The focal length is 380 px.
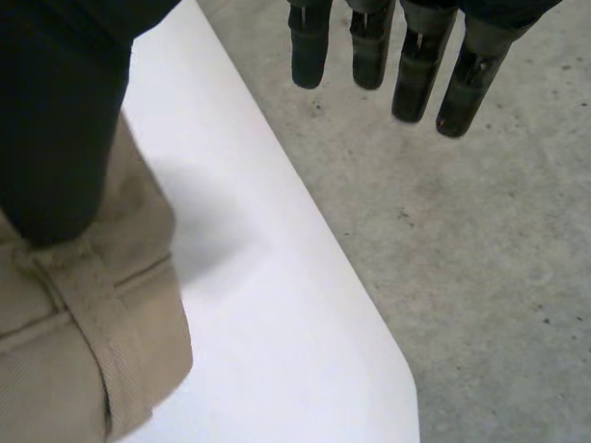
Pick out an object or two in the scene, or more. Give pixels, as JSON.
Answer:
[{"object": "waistband", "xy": [78, 319]}]

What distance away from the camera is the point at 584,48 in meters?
0.455

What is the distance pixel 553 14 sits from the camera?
1.492 feet

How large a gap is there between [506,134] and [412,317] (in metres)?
0.295

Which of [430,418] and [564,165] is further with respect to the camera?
[430,418]

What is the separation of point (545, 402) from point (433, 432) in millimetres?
176

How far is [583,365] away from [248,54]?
2.170 ft

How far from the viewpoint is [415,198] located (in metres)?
0.546

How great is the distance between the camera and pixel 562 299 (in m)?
0.524

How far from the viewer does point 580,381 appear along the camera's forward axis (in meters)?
0.542

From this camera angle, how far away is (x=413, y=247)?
1.847ft

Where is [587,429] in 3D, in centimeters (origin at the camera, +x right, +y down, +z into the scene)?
(42.8, 30.6, 55.5)

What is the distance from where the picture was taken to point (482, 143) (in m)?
0.507

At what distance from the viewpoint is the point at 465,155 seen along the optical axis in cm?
51.6

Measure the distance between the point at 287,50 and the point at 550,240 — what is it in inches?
17.79

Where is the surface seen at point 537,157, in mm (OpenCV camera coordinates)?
(317, -84, 494)
